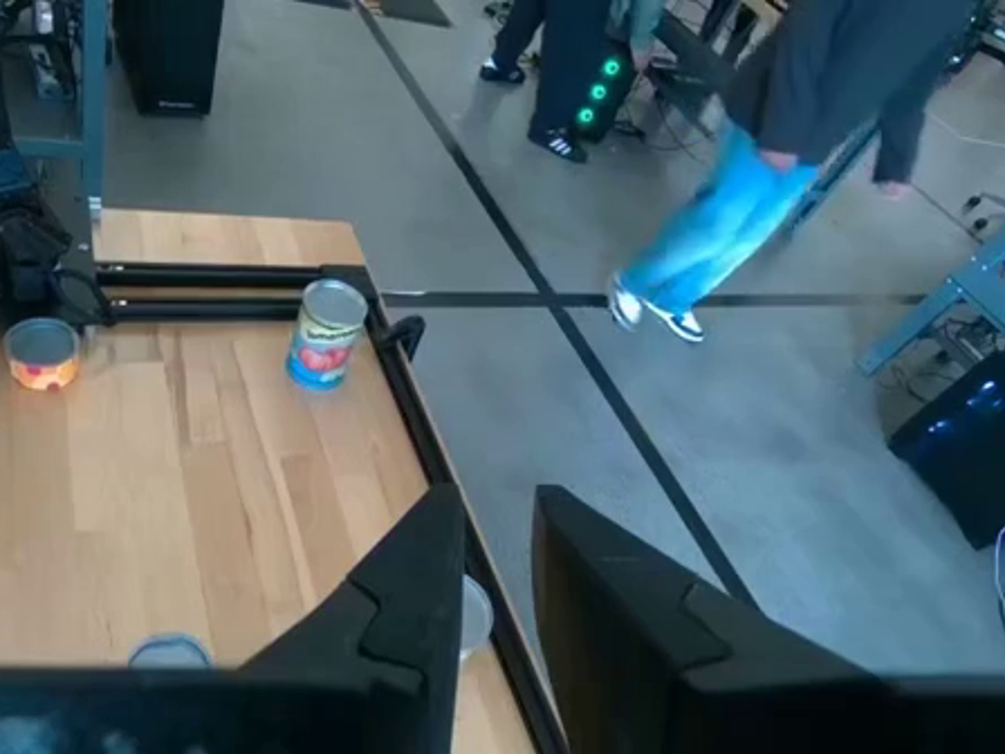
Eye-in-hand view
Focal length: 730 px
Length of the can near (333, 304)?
Around 4.5 inches, longest side.
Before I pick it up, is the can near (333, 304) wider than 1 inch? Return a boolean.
true
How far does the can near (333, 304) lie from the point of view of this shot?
29.7 inches.
